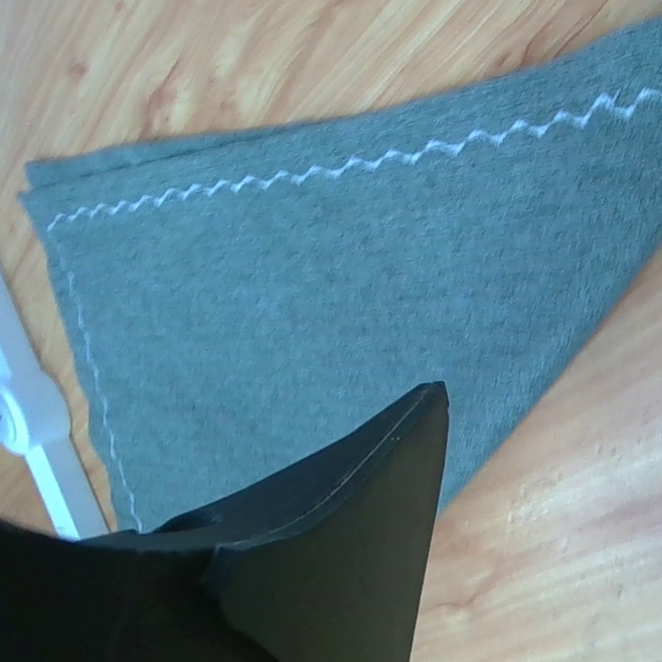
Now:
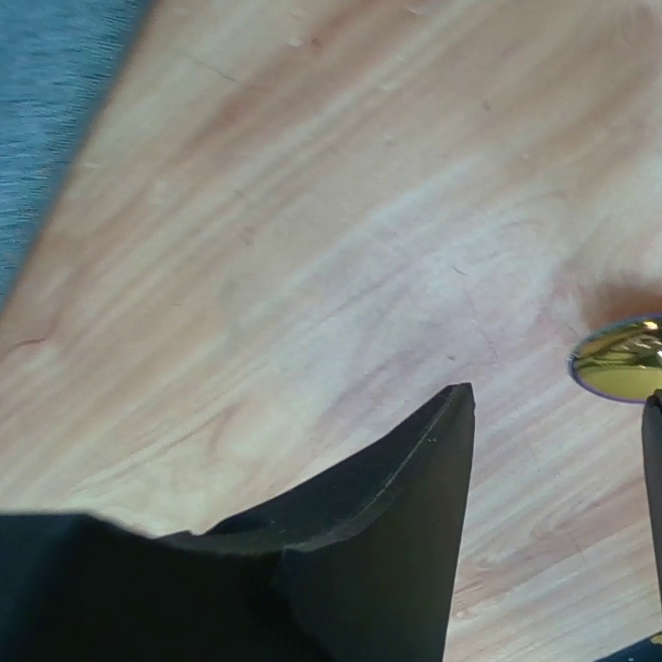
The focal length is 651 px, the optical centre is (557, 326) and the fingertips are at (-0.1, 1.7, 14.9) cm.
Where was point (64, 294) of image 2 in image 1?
[484, 584]
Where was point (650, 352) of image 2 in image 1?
out of view
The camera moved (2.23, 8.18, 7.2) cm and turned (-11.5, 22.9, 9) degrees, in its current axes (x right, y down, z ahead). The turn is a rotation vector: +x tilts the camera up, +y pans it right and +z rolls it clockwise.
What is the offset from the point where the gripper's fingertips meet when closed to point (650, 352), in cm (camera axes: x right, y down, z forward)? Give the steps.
Match in image 1: out of view, so can't triangulate
Depth: about 20.0 cm
Right of the camera = (x - centre x) * depth / focal length = (650 - 557) * 20.0 / 651 = 2.9 cm
Down from the camera = (y - centre y) * depth / focal length = (352 - 326) * 20.0 / 651 = 0.8 cm
Offset = (right, down, depth) - fingertips = (2.9, 0.8, 20.0) - (-0.1, 1.7, 14.9) = (3.0, -0.9, 5.1) cm
Would closing now pinch that exact spot? no
